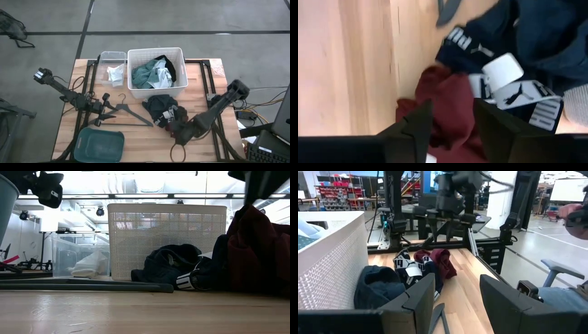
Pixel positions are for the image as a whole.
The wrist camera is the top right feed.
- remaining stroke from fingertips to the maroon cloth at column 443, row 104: 26 millimetres
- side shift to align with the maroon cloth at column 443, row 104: Left: 10 millimetres
